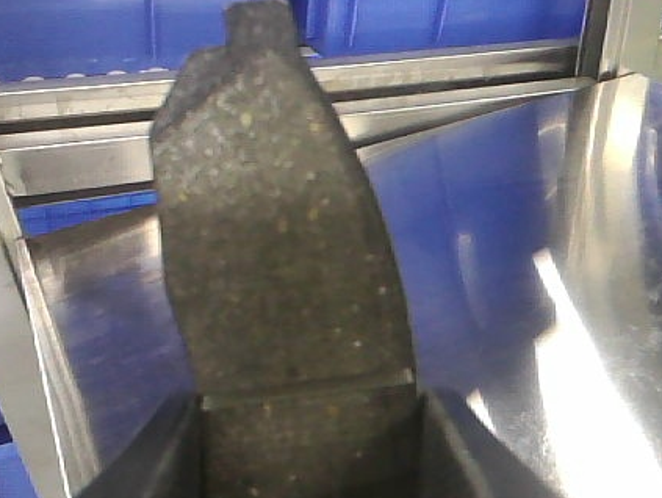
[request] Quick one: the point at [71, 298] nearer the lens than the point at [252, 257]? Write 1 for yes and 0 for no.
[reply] 0
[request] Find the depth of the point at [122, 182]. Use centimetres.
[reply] 61.5 cm.
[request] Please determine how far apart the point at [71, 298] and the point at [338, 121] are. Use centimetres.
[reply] 45.1 cm.
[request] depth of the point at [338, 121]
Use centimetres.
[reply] 11.5 cm.
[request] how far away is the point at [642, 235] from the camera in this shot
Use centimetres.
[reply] 55.8 cm.
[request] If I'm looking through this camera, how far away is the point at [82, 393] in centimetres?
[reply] 45.6 cm.
